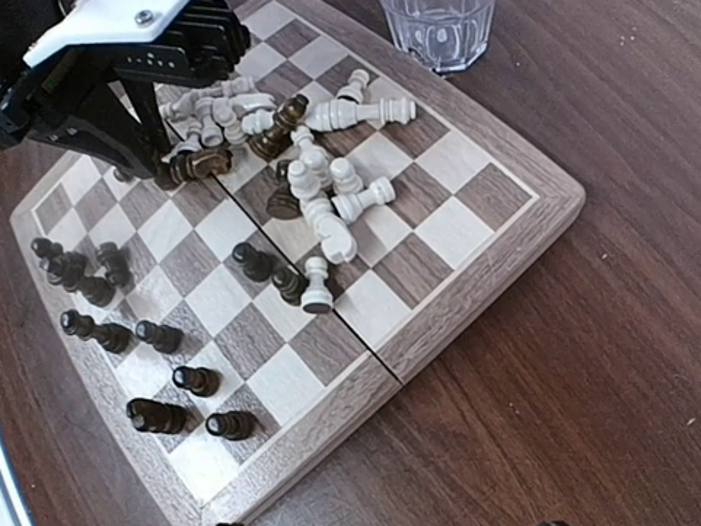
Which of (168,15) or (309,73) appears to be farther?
(309,73)

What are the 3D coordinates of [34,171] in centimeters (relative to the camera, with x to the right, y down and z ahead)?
(-27.6, -8.3, 36.9)

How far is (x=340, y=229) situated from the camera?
24.2 cm

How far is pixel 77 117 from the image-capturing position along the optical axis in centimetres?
19.9

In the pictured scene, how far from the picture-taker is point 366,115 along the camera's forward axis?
10.85 inches

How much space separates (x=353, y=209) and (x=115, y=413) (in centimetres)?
17.6

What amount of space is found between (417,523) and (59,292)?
10.29 inches

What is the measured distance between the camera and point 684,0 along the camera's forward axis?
314 mm

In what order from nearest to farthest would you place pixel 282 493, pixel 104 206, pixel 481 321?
1. pixel 282 493
2. pixel 481 321
3. pixel 104 206

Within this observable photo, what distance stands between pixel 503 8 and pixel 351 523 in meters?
0.366

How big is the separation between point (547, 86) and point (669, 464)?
9.76 inches

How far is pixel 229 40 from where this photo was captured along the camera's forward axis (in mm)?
171

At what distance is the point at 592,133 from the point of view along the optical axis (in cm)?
28.5

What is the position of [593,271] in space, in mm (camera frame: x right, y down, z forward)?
(136, 4, 255)

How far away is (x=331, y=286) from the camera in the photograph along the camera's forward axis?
253 millimetres

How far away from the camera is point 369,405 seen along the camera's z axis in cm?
22.9

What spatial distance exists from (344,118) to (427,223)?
0.078 metres

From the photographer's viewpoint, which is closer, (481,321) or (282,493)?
(282,493)

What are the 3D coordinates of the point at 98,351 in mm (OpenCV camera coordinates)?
(-152, 51, 268)

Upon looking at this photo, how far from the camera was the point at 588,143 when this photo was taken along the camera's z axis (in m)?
0.283

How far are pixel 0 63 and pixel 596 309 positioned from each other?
32.4 cm

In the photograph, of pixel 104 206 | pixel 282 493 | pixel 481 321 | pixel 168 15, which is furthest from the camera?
pixel 104 206
